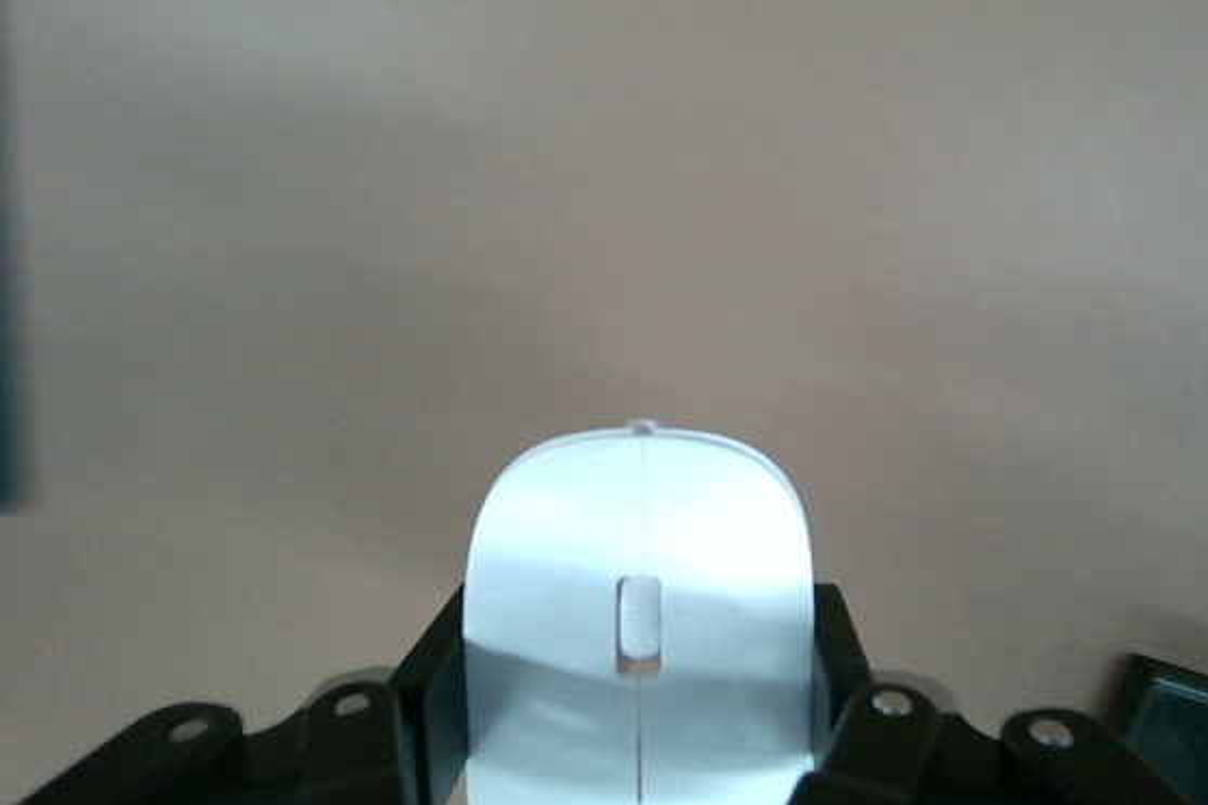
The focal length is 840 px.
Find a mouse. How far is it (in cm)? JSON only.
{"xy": [637, 598], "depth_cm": 12.6}
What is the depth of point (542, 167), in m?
0.286
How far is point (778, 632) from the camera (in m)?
0.128
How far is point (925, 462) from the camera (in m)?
0.298
